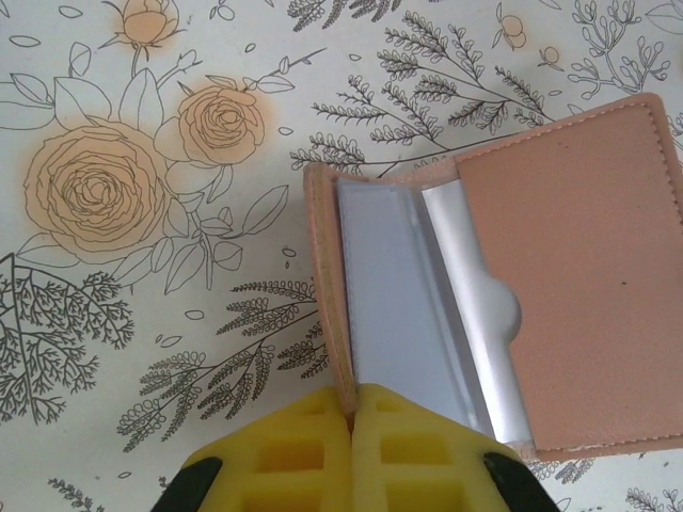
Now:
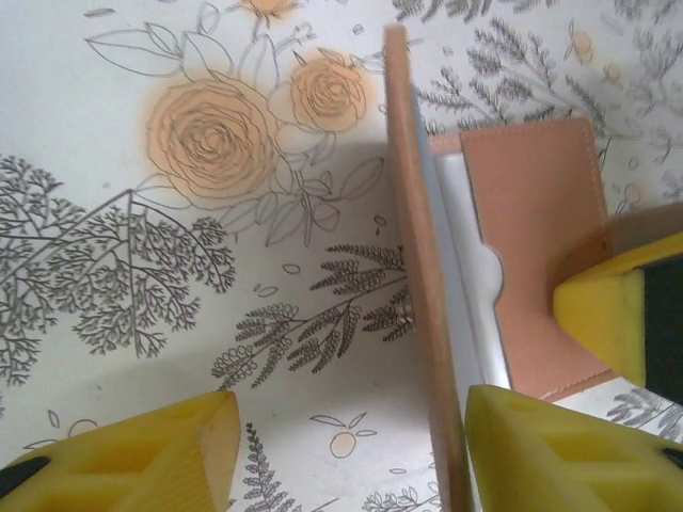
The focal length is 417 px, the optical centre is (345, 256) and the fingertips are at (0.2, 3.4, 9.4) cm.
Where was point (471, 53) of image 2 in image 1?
[382, 57]
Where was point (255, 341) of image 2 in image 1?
[162, 394]
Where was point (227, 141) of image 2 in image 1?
[113, 189]
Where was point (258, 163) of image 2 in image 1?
[149, 208]
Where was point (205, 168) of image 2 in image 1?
[91, 220]
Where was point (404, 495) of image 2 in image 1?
out of view
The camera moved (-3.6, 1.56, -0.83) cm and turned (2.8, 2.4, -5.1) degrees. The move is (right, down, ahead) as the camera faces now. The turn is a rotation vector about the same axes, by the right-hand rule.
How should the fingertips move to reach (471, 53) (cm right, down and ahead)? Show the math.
Match in image 1: (382, 57)
Lens distortion: small
Without the rotation = (382, 57) rotated by (-2.8, -2.4, 5.1) degrees = (380, 85)
Shift in x = 380 - 471 = -91 px
Pixels from centre = 380 - 345 = 35 px
Depth = (focal length * move right - pixels from centre * move ahead) / shift = (417 * (-3.6) - 35 * (-0.83)) / (-91) = (-1501.2 - (-29.05)) / (-91) = -1472.15 / (-91) = 16.2 cm
Right of the camera = (x - centre x) * depth / focal length = (471 - 345) * 16.2 / 417 = 4.9 cm
Down from the camera = (y - centre y) * depth / focal length = (53 - 256) * 16.2 / 417 = -7.9 cm
From the fingertips = (right, down, depth) - fingertips = (4.9, -7.9, 16.2) - (0.2, 3.4, 9.4) = (4.7, -11.3, 6.8) cm
Is that point where the fingertips would close? no
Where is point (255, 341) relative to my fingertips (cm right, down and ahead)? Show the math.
Match in image 1: (162, 394)
Lens distortion: small
Without the rotation = (162, 394) rotated by (-2.8, -2.4, 5.1) degrees = (124, 402)
Shift in x = 124 - 255 = -131 px
Pixels from centre = 124 - 345 = -221 px
Depth = (focal length * move right - pixels from centre * move ahead) / shift = (417 * (-3.6) - (-221) * (-0.83)) / (-131) = (-1501.2 - 183.43) / (-131) = -1684.63 / (-131) = 12.9 cm
Right of the camera = (x - centre x) * depth / focal length = (255 - 345) * 12.9 / 417 = -2.8 cm
Down from the camera = (y - centre y) * depth / focal length = (341 - 256) * 12.9 / 417 = 2.6 cm
From the fingertips = (right, down, depth) - fingertips = (-2.8, 2.6, 12.9) - (0.2, 3.4, 9.4) = (-3.0, -0.8, 3.5) cm
Is that point where the fingertips would close? no
